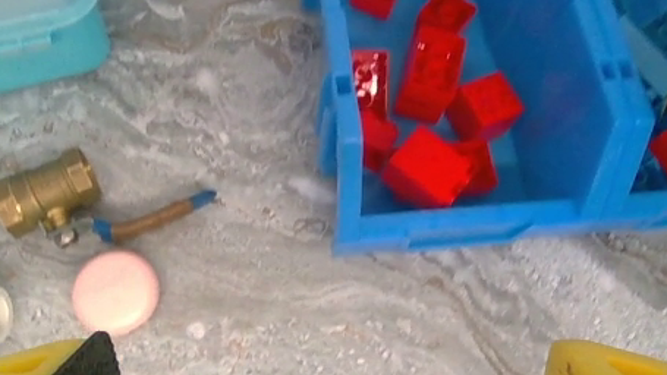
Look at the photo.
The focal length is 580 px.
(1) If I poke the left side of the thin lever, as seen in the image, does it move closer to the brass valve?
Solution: no
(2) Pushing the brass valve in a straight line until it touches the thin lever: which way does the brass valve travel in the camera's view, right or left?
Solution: right
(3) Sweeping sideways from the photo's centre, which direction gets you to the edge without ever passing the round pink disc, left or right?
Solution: right
